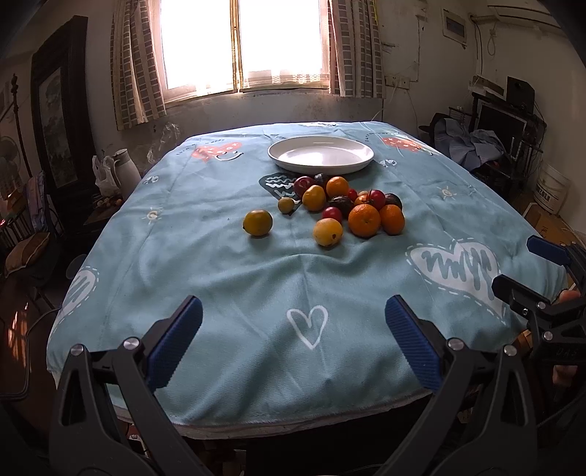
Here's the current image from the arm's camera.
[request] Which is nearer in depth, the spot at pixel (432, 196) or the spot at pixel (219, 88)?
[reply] The spot at pixel (432, 196)
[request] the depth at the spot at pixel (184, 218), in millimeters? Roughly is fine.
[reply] About 355 millimetres
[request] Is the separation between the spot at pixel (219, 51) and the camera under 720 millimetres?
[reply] No
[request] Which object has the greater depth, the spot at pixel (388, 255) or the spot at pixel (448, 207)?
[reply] The spot at pixel (448, 207)
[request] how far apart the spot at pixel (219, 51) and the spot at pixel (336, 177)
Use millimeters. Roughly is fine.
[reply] About 1217 millimetres
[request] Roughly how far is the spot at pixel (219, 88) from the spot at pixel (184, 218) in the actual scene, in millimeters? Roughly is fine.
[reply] About 1088 millimetres
